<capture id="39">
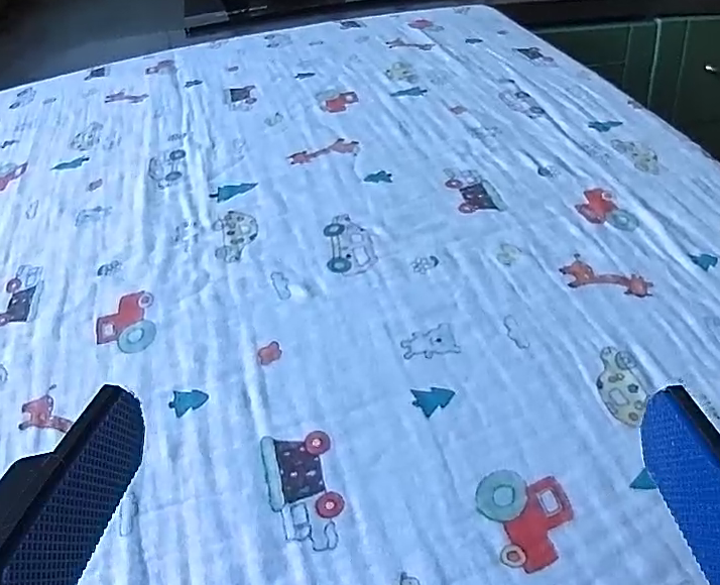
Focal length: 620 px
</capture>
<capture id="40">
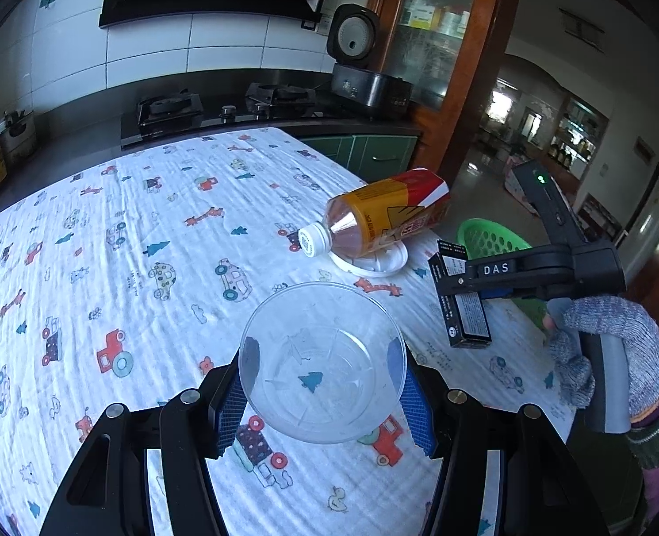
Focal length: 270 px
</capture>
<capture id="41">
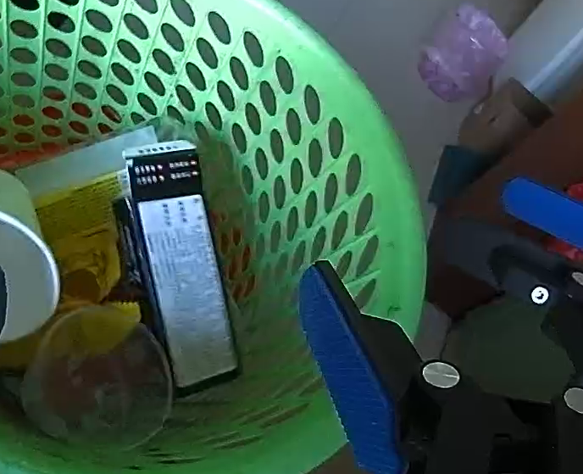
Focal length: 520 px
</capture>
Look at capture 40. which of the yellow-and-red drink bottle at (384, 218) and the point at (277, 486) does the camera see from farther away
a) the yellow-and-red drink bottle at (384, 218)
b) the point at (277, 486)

a) the yellow-and-red drink bottle at (384, 218)

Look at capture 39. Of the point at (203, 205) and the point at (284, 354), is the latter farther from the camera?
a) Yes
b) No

b) No

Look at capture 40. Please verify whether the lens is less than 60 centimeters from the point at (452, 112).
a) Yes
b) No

b) No

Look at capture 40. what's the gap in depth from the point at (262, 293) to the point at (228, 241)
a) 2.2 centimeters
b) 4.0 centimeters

b) 4.0 centimeters

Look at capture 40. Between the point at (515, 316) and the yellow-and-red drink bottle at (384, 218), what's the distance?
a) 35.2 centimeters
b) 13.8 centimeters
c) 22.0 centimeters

c) 22.0 centimeters

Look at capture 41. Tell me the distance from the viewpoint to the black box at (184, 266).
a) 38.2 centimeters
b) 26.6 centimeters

b) 26.6 centimeters

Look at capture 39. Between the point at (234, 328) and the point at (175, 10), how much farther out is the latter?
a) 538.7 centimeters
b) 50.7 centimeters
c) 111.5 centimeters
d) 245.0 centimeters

b) 50.7 centimeters

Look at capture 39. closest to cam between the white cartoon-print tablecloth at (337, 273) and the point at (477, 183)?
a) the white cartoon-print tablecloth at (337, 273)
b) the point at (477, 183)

a) the white cartoon-print tablecloth at (337, 273)

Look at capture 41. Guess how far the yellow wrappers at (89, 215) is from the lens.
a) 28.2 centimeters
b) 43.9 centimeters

a) 28.2 centimeters

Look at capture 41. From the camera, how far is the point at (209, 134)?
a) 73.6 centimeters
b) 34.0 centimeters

b) 34.0 centimeters

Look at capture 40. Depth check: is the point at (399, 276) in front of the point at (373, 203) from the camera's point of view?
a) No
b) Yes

a) No

